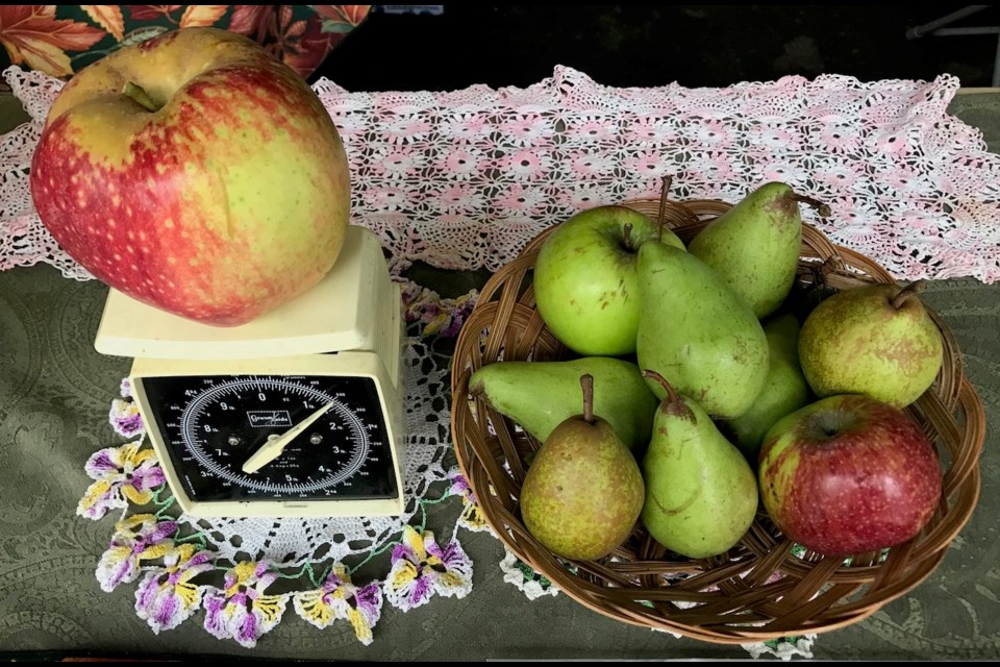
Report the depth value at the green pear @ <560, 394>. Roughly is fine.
around 22 inches
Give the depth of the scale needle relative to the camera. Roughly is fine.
around 22 inches
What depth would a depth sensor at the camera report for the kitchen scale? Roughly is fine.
around 22 inches
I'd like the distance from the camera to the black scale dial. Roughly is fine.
around 22 inches
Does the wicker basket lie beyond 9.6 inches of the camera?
yes
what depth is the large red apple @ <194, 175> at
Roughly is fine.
around 18 inches
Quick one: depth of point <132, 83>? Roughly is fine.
around 19 inches
